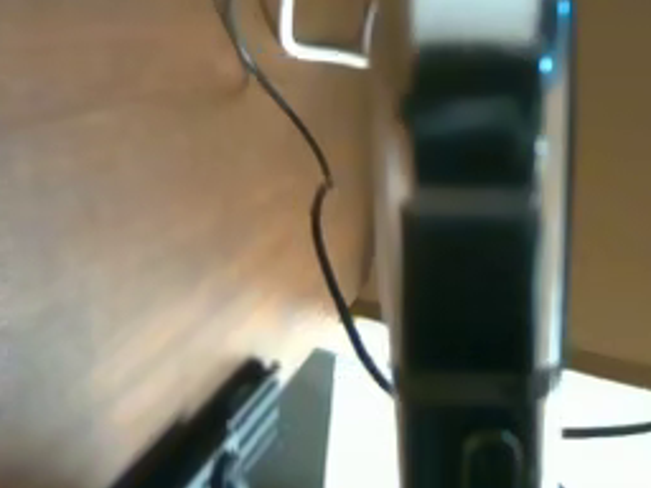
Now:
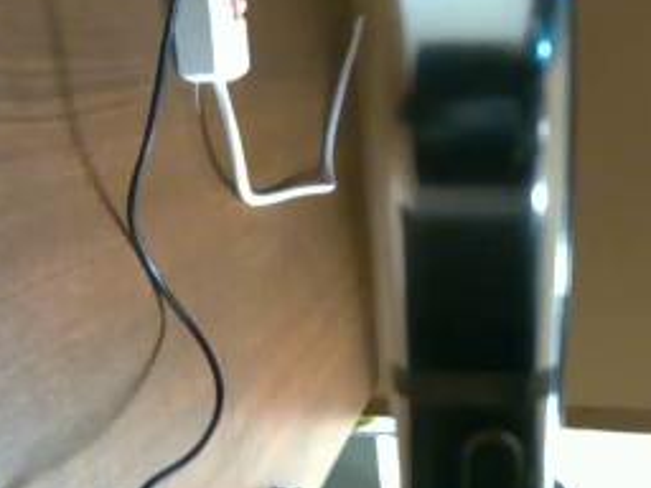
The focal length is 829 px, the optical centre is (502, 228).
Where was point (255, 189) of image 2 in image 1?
[297, 38]
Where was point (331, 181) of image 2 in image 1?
[365, 59]
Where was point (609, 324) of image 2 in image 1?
[615, 268]
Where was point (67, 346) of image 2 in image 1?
[80, 129]
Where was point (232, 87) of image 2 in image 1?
out of view
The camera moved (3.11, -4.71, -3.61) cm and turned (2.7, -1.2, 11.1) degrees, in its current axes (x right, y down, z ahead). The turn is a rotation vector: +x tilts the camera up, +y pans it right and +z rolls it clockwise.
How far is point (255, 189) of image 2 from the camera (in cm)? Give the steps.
In image 1: (297, 38)
Lens distortion: small
Without the rotation = (297, 38) rotated by (-2.7, 1.2, -11.1) degrees = (288, 120)
Shift in y = 120 - 189 = -69 px
Pixels from centre = 120 - 228 = -108 px
Depth = (focal length · move down - pixels from centre · move ahead) / shift = (829 · (-4.71) - (-108) · (-3.61)) / (-69) = (-3904.59 - 389.88) / (-69) = -4294.47 / (-69) = 62.2 cm
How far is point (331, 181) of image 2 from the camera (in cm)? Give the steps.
In image 1: (365, 59)
Lens distortion: small
Without the rotation = (365, 59) rotated by (-2.7, 1.2, -11.1) degrees = (358, 127)
Shift in y = 127 - 181 = -54 px
Pixels from centre = 127 - 228 = -101 px
Depth = (focal length · move down - pixels from centre · move ahead) / shift = (829 · (-4.71) - (-101) · (-3.61)) / (-54) = (-3904.59 - 364.61) / (-54) = -4269.2 / (-54) = 79.1 cm
